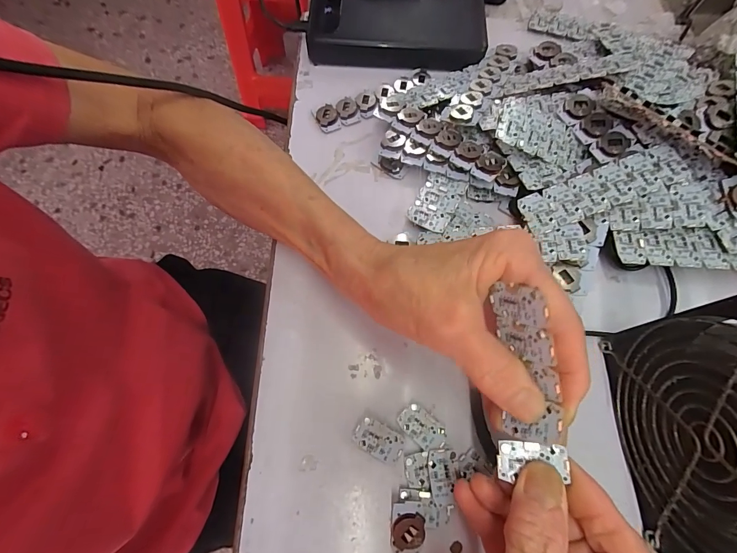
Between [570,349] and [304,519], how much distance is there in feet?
0.557

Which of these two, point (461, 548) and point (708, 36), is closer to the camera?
point (461, 548)

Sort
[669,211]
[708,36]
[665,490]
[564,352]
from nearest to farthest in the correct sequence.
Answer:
[564,352] → [665,490] → [669,211] → [708,36]

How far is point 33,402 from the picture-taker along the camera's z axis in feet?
0.682

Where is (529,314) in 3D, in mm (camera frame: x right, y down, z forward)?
(67, 16, 150)

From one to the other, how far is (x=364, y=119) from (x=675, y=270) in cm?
24.9

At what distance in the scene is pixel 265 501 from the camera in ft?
0.681

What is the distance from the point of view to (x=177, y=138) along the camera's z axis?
0.803ft

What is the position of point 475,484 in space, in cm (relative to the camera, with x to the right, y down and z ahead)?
(5.0, 9.7, 16.9)

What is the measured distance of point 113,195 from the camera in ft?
4.008

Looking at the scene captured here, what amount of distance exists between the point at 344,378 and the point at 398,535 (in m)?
0.088

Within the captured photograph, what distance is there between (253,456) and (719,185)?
34.6cm

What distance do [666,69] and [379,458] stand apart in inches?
13.48

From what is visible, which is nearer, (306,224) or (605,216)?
(306,224)

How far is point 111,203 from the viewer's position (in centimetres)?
120.8

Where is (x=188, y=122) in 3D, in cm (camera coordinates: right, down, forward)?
(-12.1, -10.3, 24.4)

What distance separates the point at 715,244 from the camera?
240 millimetres

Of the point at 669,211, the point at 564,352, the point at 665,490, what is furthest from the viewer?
the point at 669,211

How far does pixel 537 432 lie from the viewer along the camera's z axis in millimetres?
157

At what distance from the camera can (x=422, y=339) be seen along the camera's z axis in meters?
0.159

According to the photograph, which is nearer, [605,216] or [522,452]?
[522,452]

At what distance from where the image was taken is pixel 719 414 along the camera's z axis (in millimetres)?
160

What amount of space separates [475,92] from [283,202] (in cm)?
17.9
